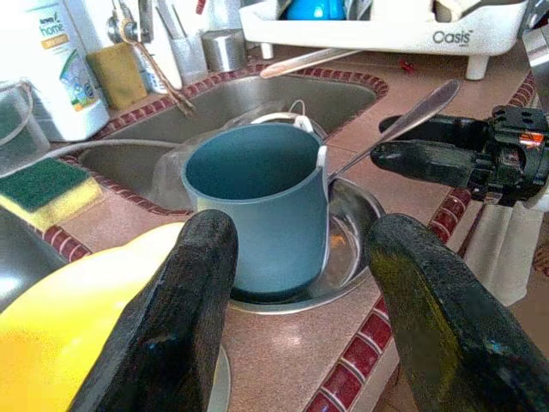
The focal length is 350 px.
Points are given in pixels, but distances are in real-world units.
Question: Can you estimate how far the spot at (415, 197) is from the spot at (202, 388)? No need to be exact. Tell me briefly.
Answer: Roughly 263 mm in a straight line.

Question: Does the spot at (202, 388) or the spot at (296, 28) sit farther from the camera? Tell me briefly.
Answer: The spot at (296, 28) lies farther out.

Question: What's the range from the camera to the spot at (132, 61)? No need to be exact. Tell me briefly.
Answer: Somewhere near 574 mm.

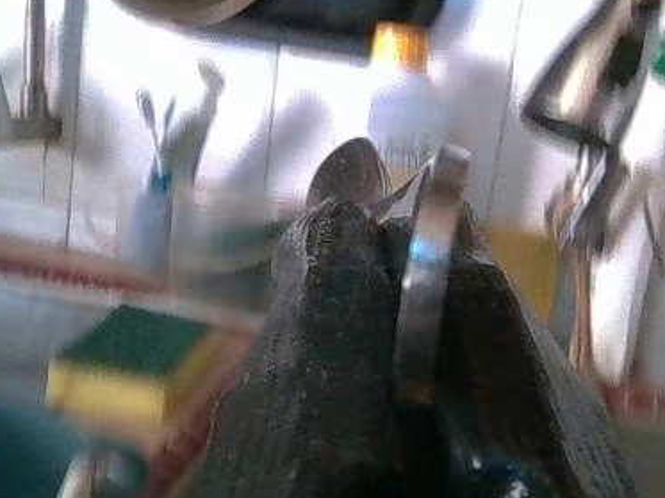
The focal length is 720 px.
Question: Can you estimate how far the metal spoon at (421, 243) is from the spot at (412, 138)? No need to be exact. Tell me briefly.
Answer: Roughly 433 mm in a straight line.

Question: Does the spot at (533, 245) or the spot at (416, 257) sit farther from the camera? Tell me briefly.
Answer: The spot at (533, 245) lies farther out.

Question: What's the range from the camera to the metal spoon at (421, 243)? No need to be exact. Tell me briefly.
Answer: Somewhere near 69 mm.

